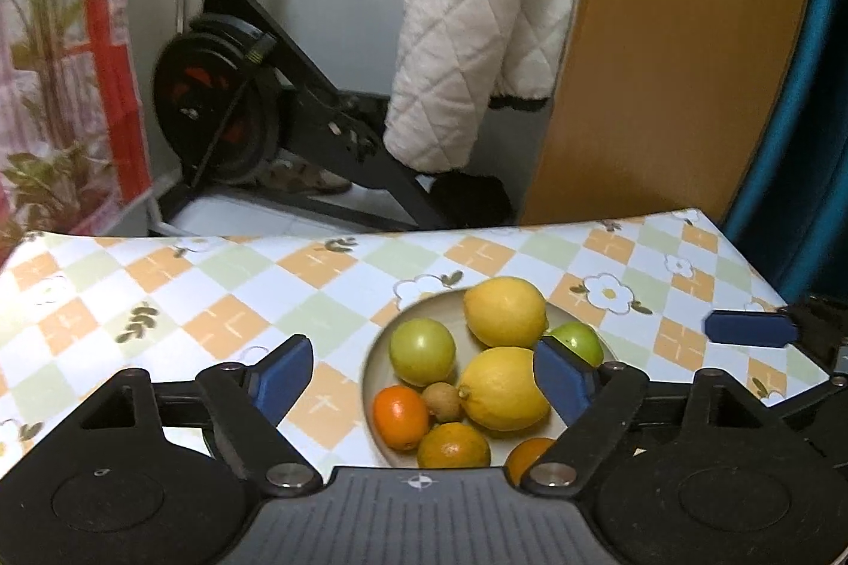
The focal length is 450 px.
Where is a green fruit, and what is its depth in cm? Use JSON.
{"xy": [423, 344], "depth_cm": 29.1}
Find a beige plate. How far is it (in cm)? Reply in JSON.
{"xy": [446, 307], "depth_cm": 35.4}
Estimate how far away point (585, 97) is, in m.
0.555
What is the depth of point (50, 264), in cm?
35.3
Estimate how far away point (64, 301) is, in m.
0.322
